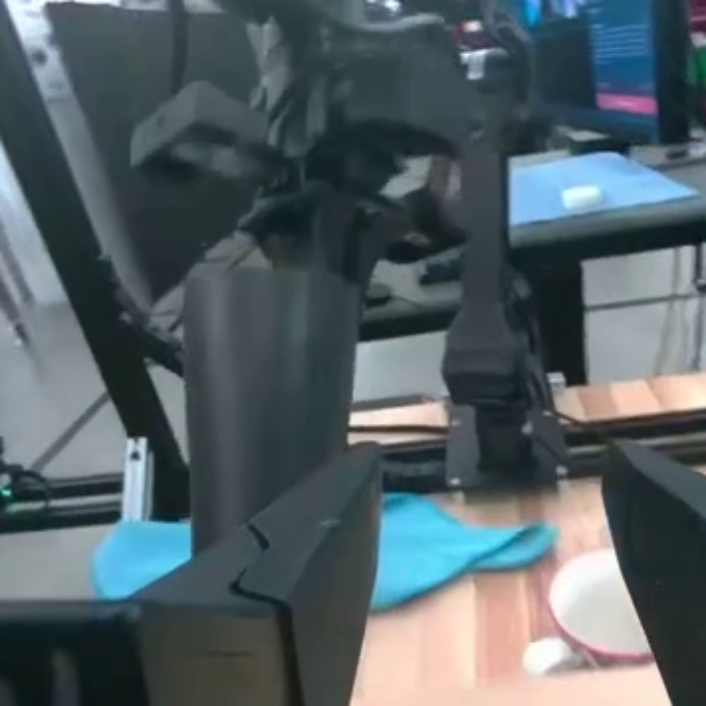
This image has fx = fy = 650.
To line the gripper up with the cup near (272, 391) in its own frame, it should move 78 mm left and 54 mm down.
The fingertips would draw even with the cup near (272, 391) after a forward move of 151 mm.
